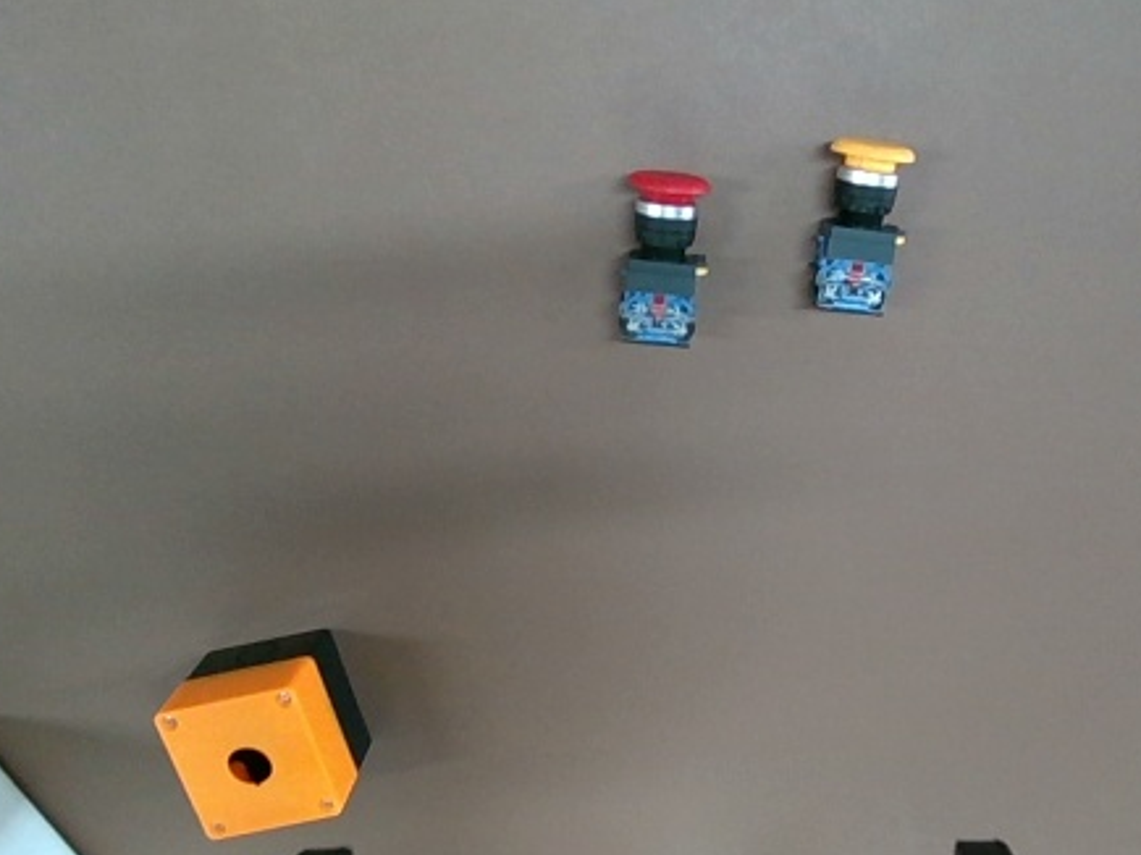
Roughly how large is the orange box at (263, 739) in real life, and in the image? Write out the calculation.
True span ≈ 9.6 cm
Edges: (244, 645), (282, 825)
Apparent span = √((282 − 244)² + (825 − 645)²) = 184 px
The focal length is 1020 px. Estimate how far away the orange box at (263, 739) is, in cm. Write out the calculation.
Distance from the camera = focal length × true span ÷ apparent span = 1020 × 9.6 ÷ 184 = 53.2 cm
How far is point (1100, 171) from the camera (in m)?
0.49
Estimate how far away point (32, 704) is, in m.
0.55
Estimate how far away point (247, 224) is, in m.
0.48
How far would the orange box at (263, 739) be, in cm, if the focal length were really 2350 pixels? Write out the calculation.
Distance from the camera = focal length × true span ÷ apparent span = 2350 × 9.6 ÷ 184 = 122.6 cm
